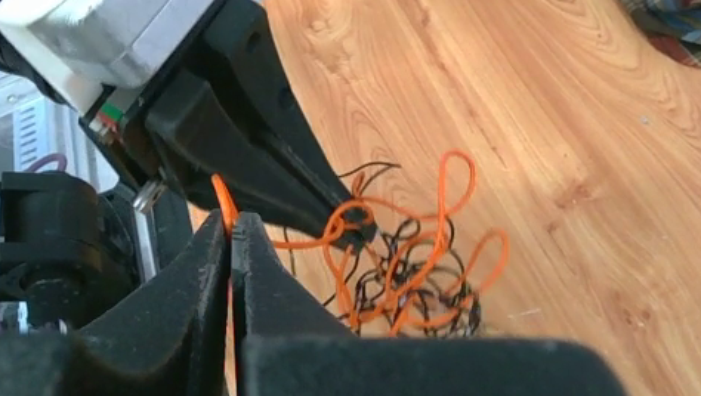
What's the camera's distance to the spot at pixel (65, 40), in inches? That's 5.5 in.
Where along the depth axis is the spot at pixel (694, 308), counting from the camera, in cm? I'd estimate 43.7 cm.
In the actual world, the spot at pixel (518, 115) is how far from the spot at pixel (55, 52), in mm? Best guess: 426 mm.
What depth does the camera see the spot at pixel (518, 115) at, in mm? 523 mm from the camera.
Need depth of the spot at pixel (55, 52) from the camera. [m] Roughly 0.151 m from the viewpoint.
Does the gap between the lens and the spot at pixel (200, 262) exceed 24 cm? No
